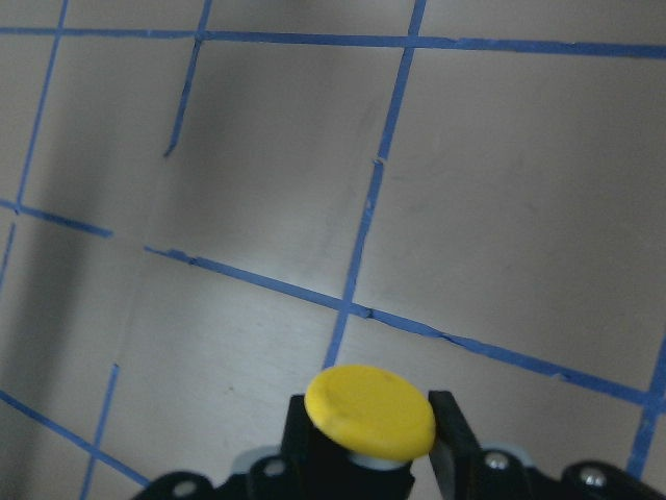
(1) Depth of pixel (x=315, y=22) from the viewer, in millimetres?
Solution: 469 millimetres
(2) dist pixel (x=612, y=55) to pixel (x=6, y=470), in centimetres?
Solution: 78.8 centimetres
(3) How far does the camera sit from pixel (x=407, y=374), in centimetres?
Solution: 40.2 centimetres
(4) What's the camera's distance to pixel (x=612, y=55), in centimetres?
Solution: 35.7 centimetres
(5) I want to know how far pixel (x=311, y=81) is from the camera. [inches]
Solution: 18.3 inches
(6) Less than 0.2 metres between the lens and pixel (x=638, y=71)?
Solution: no
